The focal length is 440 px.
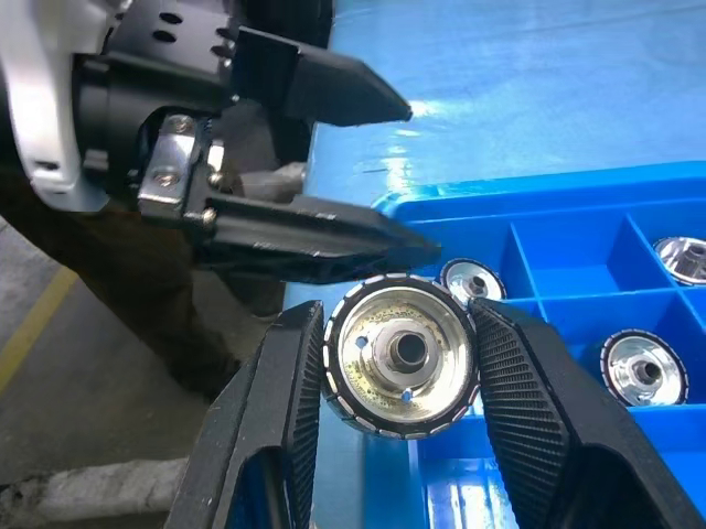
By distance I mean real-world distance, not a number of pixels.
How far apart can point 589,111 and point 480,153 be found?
11.5 cm

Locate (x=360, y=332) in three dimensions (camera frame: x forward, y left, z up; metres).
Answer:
(0.100, -0.003, -0.016)

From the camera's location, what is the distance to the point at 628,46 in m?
0.44

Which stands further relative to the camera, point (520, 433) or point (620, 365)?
point (620, 365)

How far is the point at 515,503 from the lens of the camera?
7.6 centimetres

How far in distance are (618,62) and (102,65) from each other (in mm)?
473

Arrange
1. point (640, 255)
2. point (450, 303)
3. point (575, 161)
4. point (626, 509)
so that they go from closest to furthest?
point (626, 509), point (450, 303), point (640, 255), point (575, 161)

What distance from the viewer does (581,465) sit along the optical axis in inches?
2.37

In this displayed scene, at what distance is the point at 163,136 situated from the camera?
11.7 centimetres

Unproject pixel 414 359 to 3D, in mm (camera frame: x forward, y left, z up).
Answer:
(97, -15, -22)

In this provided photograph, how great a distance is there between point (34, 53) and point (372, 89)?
0.345 feet

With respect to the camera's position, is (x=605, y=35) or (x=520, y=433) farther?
(x=605, y=35)

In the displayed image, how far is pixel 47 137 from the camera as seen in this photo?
0.11m

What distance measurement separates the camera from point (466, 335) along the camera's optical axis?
0.10m

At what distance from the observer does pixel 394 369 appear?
9.7 centimetres

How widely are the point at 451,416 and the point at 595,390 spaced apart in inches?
1.37

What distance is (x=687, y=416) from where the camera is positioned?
6.12 inches

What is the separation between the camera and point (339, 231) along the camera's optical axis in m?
0.12

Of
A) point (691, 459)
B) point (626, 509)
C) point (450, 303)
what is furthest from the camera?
point (691, 459)

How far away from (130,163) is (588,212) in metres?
0.20

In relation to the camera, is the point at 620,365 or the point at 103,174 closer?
the point at 103,174

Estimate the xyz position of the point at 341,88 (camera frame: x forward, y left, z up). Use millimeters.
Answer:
(166, 1, 66)
